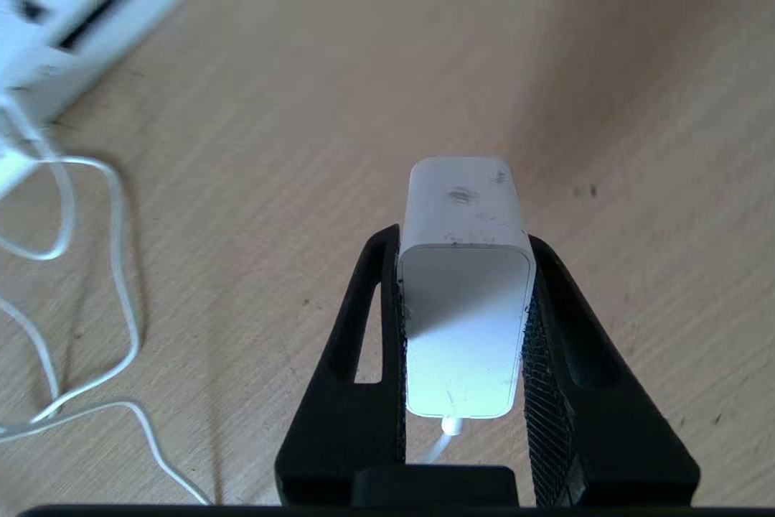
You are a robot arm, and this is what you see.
1. Distance of the adapter from the lens (m)? Answer in a sentence.
It's roughly 0.102 m from the lens.
2. Distance of the wooden desk from the lens (m)? Answer in a sentence.
It's roughly 0.186 m from the lens.
3. For a two-finger grasp, how wide is the adapter (m)? Answer in a sentence.
I'd say 0.029 m.
4. How long is the adapter please (m)? Tell me briefly.
Best guess, 0.071 m.
